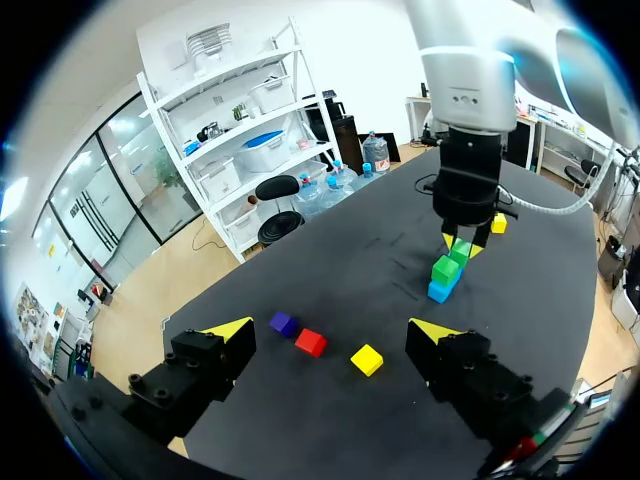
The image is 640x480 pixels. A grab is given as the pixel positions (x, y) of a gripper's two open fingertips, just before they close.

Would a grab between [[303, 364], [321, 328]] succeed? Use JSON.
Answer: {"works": true}

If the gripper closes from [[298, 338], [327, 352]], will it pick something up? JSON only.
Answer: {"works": true}

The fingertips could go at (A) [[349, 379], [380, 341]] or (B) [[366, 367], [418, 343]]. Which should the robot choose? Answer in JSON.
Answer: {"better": "A", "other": "finger_hits_object"}

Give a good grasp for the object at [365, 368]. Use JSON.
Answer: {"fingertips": [[354, 375], [381, 349]]}

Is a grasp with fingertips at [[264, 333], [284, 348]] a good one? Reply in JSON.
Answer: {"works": false, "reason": "misses"}

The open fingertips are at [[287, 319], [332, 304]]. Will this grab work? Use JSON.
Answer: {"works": false, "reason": "finger_hits_object"}

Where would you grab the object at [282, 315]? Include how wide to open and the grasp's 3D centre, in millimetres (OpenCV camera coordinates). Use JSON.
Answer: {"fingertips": [[264, 330], [307, 320]], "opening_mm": 79, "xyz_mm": [-73, 135, 324]}

